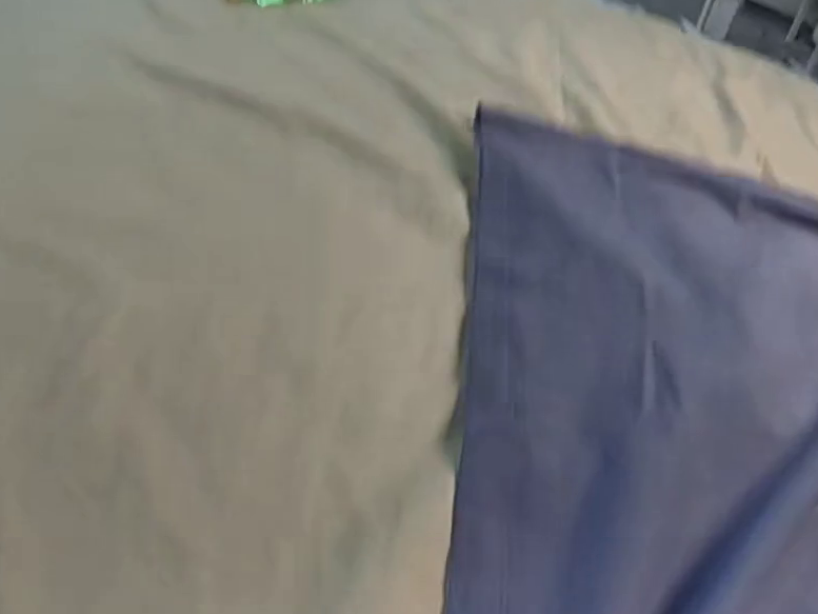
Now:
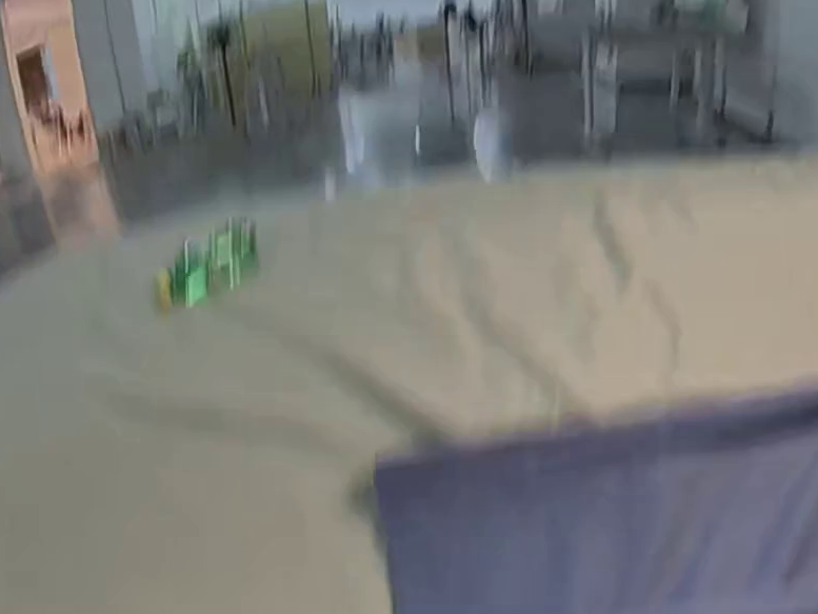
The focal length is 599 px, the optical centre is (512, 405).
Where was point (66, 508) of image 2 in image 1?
[44, 156]
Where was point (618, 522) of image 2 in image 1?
[695, 363]
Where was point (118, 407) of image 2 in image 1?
[143, 74]
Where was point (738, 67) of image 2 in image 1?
out of view
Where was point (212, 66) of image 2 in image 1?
out of view
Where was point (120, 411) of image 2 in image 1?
[144, 78]
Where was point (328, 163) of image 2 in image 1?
out of view
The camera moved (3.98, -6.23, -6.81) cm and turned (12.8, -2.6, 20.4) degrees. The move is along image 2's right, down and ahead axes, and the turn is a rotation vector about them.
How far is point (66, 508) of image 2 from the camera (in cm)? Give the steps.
In image 1: (44, 156)
Lens distortion: too large to triangulate
Depth ≈ 38.7 cm
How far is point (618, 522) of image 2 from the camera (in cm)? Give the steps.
In image 1: (695, 363)
Lens distortion: small
With the camera's turn undone = (695, 363) rotated by (-12.8, 2.6, -20.4) degrees = (721, 428)
Parallax in x = 721 − 618 = 103 px
Pixels from centre = 721 − 512 = 209 px
Depth = (focal length × move right − pixels from centre × move ahead) ÷ parallax = (599 × 3.98 − 209 × (-6.81)) ÷ 103 = (2384.02 − (-1423.29)) ÷ 103 = 3807.31 ÷ 103 = 37.0 cm
